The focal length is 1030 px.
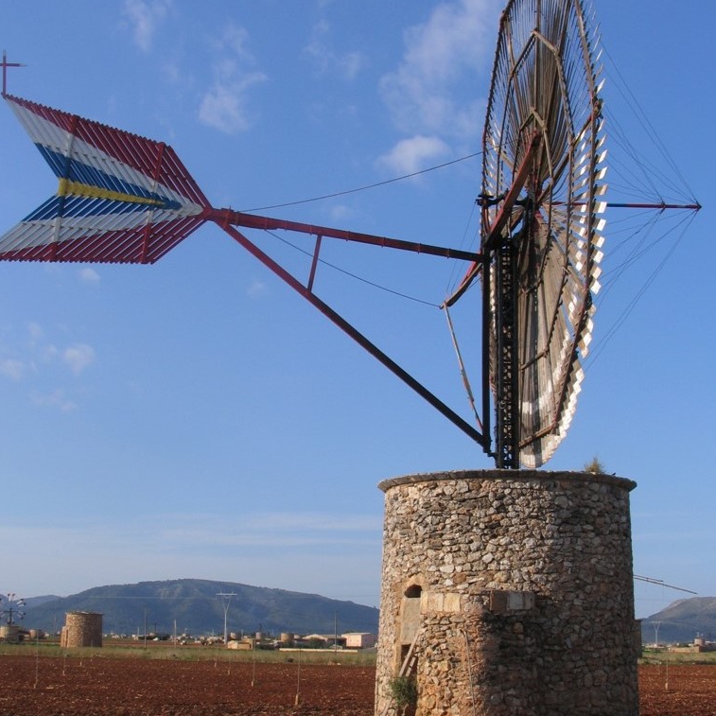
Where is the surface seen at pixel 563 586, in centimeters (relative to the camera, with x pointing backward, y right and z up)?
(-1606, 319, -356)

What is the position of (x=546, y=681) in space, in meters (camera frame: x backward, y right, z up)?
(-15.68, 2.85, -4.91)

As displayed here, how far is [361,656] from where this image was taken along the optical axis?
195 ft

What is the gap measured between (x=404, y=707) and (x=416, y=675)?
22.6 inches

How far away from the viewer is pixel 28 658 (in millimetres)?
50417

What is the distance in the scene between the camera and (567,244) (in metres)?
17.2

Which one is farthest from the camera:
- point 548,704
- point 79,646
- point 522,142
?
point 79,646

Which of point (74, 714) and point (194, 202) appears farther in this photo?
point (74, 714)

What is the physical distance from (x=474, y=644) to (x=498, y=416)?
4.51 metres

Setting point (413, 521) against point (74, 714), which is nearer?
point (413, 521)

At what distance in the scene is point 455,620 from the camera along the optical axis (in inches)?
628

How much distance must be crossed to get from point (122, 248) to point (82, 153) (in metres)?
1.71

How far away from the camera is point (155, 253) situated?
57.5 feet

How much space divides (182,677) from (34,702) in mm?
12110

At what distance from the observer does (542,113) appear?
1927cm

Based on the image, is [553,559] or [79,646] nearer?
[553,559]

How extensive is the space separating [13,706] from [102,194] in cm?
1304

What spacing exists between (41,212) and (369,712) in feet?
40.5

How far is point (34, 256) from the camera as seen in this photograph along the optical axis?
16848mm

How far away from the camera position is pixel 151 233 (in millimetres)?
17474

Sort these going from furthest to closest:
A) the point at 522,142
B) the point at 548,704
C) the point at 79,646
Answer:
the point at 79,646
the point at 522,142
the point at 548,704

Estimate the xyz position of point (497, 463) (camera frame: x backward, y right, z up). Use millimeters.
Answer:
(-18469, 2490, -1897)

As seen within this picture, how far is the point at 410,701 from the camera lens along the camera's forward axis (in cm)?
1636
